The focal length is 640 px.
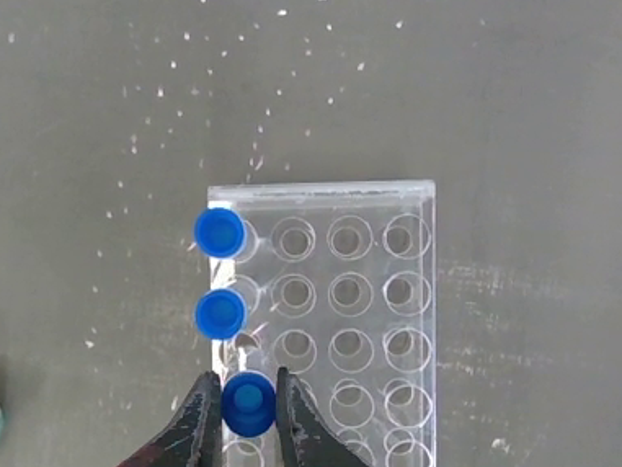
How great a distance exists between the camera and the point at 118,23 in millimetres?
253

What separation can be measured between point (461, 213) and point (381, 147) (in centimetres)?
3.9

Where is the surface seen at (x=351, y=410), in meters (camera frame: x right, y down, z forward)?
(0.016, 0.068, 0.244)

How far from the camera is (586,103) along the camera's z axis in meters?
0.249

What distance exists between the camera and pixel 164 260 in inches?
9.80

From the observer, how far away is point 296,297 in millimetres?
246

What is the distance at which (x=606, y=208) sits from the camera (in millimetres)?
248

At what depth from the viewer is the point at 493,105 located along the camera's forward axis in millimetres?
250

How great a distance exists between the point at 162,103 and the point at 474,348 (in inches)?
6.02

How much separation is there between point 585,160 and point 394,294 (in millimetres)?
86

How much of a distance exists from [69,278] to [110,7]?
10.7 centimetres

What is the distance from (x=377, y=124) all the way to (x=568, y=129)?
71 mm

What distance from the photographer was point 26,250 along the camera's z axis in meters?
0.250

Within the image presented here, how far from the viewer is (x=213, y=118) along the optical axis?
0.251 meters

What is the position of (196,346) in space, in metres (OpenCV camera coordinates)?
(-0.045, 0.045, 0.247)

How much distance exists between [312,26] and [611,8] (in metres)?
0.110

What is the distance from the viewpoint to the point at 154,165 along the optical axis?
0.822 feet

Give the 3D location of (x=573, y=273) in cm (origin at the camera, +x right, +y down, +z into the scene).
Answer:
(9.9, 1.5, 24.7)
